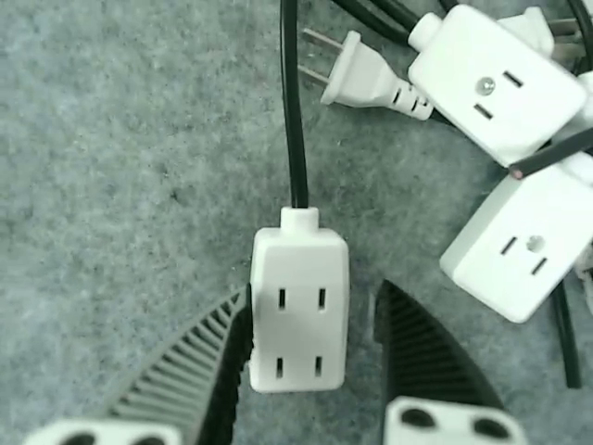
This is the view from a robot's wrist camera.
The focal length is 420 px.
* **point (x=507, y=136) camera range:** 5 in
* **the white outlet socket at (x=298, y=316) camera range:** 5 in
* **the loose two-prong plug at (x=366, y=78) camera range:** 6 in
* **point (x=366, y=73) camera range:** 6 in
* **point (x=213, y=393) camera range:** 3 in
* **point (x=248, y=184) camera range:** 6 in
